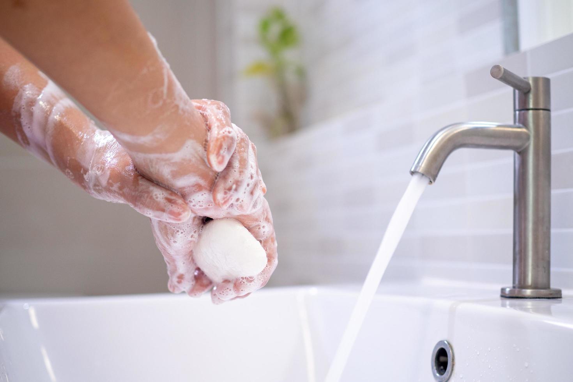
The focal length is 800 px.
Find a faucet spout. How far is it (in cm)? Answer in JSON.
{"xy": [467, 139], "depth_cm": 60.4}
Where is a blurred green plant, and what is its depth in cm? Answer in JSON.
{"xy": [280, 71], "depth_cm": 140.1}
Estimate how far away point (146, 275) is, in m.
1.17
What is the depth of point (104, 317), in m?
0.73
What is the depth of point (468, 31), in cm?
86.0
